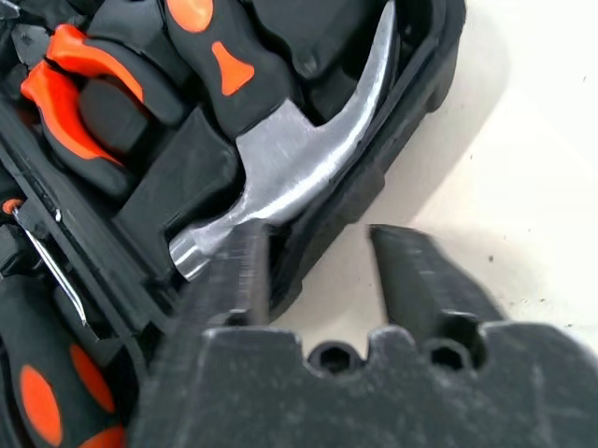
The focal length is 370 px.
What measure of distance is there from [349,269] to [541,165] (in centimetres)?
6.6

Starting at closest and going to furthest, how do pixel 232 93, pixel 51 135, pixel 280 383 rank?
pixel 280 383 < pixel 232 93 < pixel 51 135

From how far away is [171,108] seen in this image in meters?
0.142

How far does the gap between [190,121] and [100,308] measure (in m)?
0.077

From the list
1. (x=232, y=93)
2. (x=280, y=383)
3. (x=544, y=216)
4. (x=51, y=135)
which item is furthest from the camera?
(x=51, y=135)

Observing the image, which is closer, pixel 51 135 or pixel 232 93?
pixel 232 93

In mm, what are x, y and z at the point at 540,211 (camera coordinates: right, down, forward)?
(71, -4, 107)

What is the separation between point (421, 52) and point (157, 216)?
101 millimetres

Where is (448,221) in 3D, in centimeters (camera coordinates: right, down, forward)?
(4.8, -0.1, 11.6)

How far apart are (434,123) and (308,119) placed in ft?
0.140

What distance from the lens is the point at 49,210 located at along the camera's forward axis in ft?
0.499

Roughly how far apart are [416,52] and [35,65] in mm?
179

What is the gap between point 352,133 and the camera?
0.104m

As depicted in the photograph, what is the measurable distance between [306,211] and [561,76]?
88mm

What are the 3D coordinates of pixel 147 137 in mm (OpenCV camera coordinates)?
(-61, -35, 151)

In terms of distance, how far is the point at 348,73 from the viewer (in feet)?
0.392

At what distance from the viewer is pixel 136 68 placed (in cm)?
14.7

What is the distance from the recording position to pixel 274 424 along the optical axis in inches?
1.82

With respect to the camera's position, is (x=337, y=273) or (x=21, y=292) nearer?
(x=337, y=273)

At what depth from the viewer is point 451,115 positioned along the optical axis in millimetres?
123

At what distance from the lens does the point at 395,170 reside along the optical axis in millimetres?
125

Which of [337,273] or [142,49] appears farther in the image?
[142,49]

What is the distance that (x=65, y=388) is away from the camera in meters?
0.135
